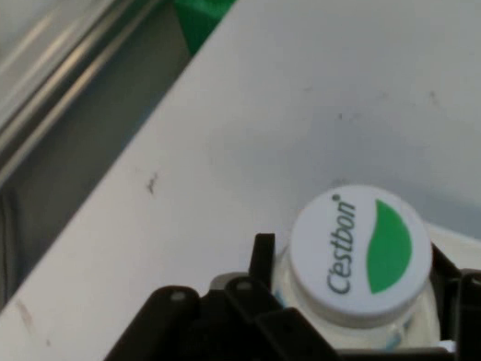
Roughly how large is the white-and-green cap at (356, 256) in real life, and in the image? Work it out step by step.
Actual span ≈ 3.6 cm
Endpoints: (289, 256), (431, 256)
Span in pixels = 431 − 289 = 142 px
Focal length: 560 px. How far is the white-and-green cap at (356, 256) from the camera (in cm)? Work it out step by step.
Depth = focal length × actual span ÷ span in pixels = 560 × 3.6 ÷ 142 = 14.2 cm
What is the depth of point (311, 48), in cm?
48.8
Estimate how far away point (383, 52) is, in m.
0.47
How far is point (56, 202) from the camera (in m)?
0.76
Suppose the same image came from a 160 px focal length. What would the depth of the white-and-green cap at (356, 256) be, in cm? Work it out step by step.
Depth = focal length × actual span ÷ span in pixels = 160 × 3.6 ÷ 142 = 4.1 cm
